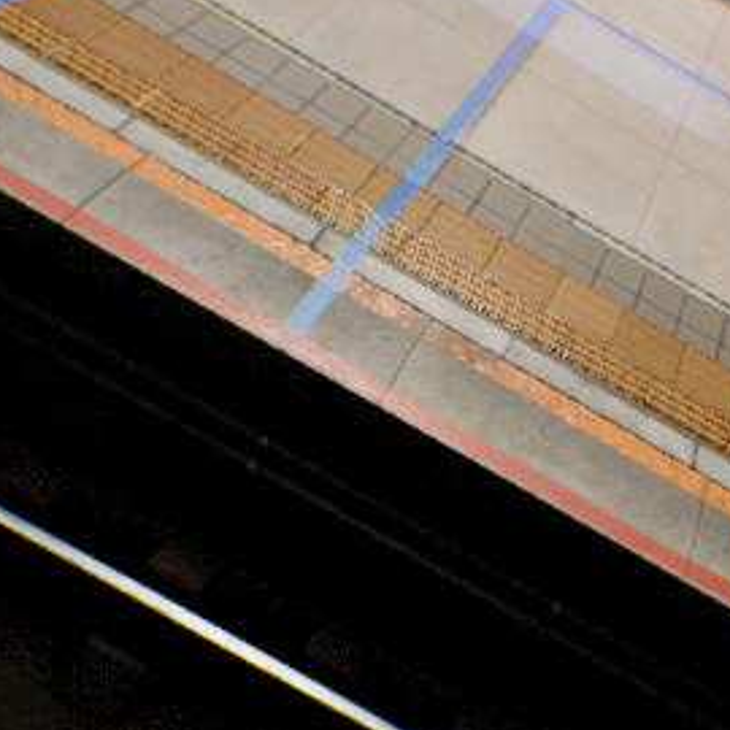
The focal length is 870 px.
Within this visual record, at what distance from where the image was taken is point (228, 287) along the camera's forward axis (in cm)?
508

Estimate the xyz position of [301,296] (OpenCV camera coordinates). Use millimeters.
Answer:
(-344, -400, 5204)

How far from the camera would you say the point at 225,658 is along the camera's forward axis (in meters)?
4.82

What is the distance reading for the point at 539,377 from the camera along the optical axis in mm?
5338

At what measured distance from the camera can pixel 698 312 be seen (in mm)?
6237

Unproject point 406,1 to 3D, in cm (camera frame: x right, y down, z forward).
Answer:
(41, -315, 766)

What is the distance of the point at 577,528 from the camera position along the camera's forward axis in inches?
189

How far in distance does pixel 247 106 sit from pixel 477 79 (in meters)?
2.14

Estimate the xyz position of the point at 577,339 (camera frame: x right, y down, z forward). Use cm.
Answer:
(144, -17, 565)

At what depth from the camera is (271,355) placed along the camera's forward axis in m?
4.97

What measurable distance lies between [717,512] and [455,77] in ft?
13.5

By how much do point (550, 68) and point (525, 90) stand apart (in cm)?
56

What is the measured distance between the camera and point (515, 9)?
8207 mm

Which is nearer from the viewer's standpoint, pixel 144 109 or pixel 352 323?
pixel 352 323

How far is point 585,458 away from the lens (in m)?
5.05

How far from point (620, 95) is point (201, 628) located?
5938mm

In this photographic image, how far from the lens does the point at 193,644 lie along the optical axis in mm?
4838

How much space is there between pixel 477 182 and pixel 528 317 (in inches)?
51.5

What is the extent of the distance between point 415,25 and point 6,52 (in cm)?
327
